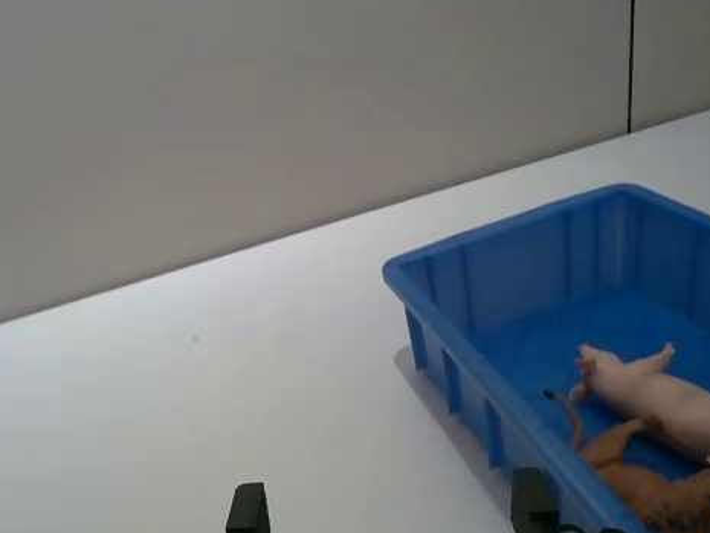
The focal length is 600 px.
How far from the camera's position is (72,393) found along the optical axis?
41.5 cm

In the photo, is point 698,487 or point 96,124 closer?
point 698,487

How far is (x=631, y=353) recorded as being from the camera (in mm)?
345

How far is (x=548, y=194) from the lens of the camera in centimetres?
57.1

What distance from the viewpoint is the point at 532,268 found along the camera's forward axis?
383mm

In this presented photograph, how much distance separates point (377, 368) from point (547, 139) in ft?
1.28

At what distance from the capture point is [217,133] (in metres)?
0.55

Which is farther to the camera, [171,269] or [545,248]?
[171,269]

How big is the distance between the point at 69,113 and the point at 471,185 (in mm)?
379

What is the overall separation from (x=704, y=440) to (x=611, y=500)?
0.10 meters

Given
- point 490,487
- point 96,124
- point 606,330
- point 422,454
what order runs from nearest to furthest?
point 490,487
point 422,454
point 606,330
point 96,124

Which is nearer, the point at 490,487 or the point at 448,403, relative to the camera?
the point at 490,487

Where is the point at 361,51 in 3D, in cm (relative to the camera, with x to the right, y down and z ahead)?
(0.6, -19.7, 56.0)

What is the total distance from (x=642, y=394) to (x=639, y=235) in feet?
0.45

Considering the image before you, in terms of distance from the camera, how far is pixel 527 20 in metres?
0.60

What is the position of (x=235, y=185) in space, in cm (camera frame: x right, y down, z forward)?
(-11.2, -7.6, 57.4)

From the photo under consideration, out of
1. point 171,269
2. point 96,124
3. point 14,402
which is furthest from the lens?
point 171,269

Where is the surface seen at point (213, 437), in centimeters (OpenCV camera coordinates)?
(-8.4, 10.1, 35.1)

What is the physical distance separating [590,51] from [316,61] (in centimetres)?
28.9

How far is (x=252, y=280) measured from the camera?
523 millimetres

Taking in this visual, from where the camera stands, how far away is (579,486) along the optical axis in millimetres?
197

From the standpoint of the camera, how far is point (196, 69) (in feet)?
1.72

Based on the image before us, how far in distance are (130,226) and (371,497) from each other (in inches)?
14.70
